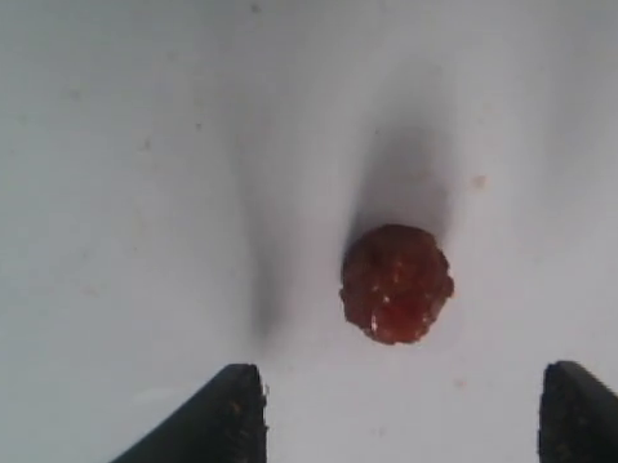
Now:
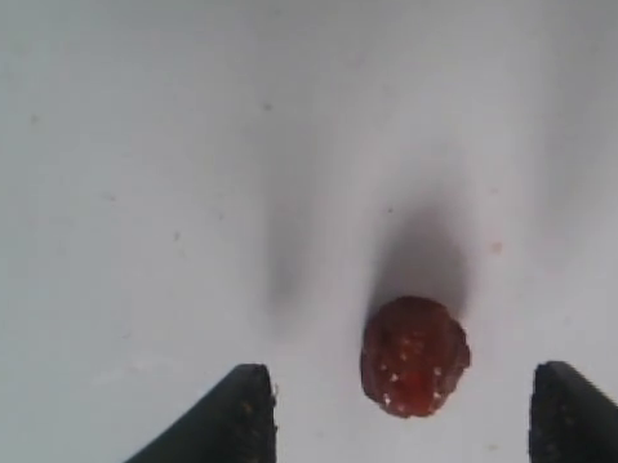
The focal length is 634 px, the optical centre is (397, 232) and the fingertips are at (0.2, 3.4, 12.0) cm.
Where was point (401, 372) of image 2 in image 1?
[390, 295]
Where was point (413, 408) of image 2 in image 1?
[399, 334]
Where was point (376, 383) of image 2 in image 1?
[361, 308]
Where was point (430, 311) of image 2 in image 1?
[416, 238]
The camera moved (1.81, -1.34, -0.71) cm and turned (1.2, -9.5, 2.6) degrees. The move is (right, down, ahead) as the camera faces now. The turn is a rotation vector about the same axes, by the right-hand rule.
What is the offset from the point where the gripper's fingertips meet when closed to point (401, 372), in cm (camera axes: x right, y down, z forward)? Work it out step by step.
Match in image 1: (390, 295)
Lens distortion: small
Without the rotation = (390, 295) rotated by (-1.2, 9.5, -2.6) degrees = (499, 307)
Parallax in x = 499 − 401 = 98 px
Pixels from centre = 499 − 397 = 102 px
Depth = (focal length × move right − pixels from centre × move ahead) / parallax = (634 × 1.81 − 102 × (-0.71)) / 98 = (1147.54 − (-72.42)) / 98 = 1219.96 / 98 = 12.4 cm
Right of the camera = (x − centre x) × depth / focal length = (401 − 397) × 12.4 / 634 = 0.1 cm
Down from the camera = (y − centre y) × depth / focal length = (372 − 232) × 12.4 / 634 = 2.7 cm
From the fingertips = (right, down, depth) − fingertips = (0.1, 2.7, 12.4) − (0.2, 3.4, 12.0) = (-0.1, -0.7, 0.4) cm
If I closed now, would that point be between the fingertips? maybe
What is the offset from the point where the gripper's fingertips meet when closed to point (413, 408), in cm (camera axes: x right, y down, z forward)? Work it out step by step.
Match in image 1: (399, 334)
Lens distortion: small
Without the rotation = (399, 334) rotated by (-1.2, 9.5, -2.6) degrees = (510, 347)
Parallax in x = 510 − 413 = 97 px
Pixels from centre = 510 − 397 = 113 px
Depth = (focal length × move right − pixels from centre × move ahead) / parallax = (634 × 1.81 − 113 × (-0.71)) / 97 = (1147.54 − (-80.23)) / 97 = 1227.77 / 97 = 12.7 cm
Right of the camera = (x − centre x) × depth / focal length = (413 − 397) × 12.7 / 634 = 0.3 cm
Down from the camera = (y − centre y) × depth / focal length = (408 − 232) × 12.7 / 634 = 3.5 cm
From the fingertips = (right, down, depth) − fingertips = (0.3, 3.5, 12.7) − (0.2, 3.4, 12.0) = (0.1, 0.1, 0.7) cm
If I closed now, would that point be between the fingertips? maybe
